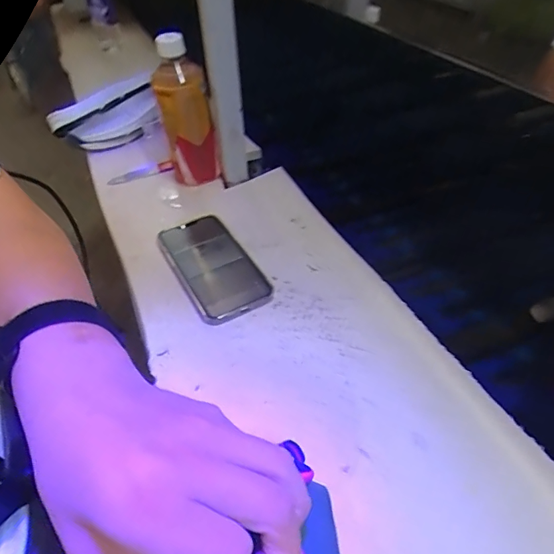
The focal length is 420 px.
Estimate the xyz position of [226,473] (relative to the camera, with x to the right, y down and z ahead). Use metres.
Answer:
(-0.024, 0.094, 0.202)

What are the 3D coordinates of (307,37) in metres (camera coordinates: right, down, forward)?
(0.066, -0.516, 0.909)

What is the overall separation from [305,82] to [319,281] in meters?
0.75

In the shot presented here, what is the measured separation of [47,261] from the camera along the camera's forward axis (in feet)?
1.04

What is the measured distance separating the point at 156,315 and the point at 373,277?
0.772ft

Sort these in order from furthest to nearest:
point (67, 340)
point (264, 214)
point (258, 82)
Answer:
1. point (258, 82)
2. point (264, 214)
3. point (67, 340)

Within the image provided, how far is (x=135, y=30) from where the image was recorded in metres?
1.11

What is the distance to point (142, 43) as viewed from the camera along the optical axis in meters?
1.11

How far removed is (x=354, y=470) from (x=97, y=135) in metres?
0.62

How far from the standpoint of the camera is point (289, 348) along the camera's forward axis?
0.40 meters

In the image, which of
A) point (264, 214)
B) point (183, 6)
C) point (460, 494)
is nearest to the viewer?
point (460, 494)

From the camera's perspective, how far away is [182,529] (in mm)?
182

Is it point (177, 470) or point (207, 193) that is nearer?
point (177, 470)

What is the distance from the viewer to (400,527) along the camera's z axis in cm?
28.9

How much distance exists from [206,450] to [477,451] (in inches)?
8.93

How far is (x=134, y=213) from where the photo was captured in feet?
1.89

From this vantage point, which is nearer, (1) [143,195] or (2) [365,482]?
(2) [365,482]

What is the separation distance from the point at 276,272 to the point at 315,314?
0.236 ft

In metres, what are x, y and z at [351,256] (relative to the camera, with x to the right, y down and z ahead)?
(0.086, -0.024, 0.487)

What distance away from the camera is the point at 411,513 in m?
0.29

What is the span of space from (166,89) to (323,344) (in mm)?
361

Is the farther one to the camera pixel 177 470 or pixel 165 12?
pixel 165 12

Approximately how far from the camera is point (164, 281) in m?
0.47
